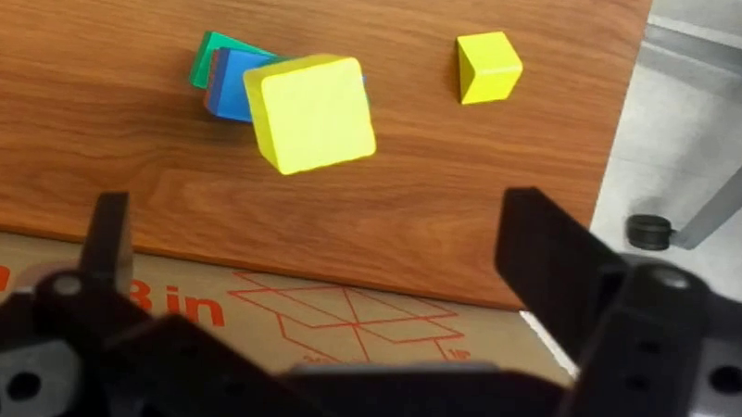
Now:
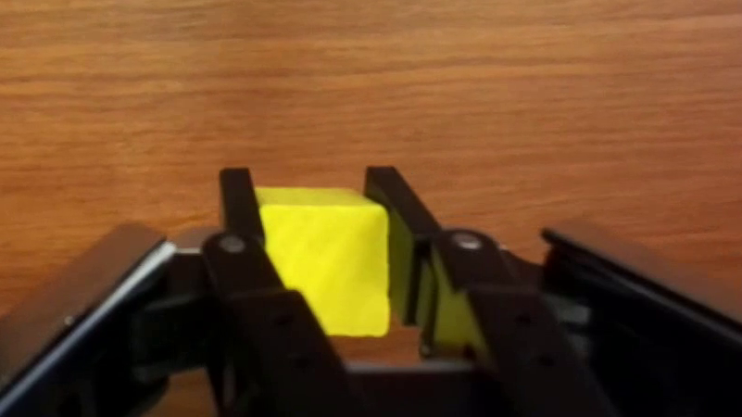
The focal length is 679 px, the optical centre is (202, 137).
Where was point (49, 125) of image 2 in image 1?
out of view
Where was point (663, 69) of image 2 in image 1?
out of view
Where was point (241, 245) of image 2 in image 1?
on the gripper
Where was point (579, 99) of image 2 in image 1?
out of view
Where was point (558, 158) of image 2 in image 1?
out of view
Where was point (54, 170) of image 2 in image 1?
out of view
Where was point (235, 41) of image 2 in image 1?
out of view
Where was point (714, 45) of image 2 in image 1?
out of view
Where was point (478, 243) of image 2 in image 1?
on the gripper
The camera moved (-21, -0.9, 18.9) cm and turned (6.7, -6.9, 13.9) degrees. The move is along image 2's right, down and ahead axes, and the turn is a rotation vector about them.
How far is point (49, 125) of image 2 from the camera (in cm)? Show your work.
Match in image 1: out of view, so can't triangulate
Depth ~ 21.8 cm
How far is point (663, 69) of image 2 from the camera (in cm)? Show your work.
Match in image 1: out of view, so can't triangulate
Depth ~ 22.0 cm
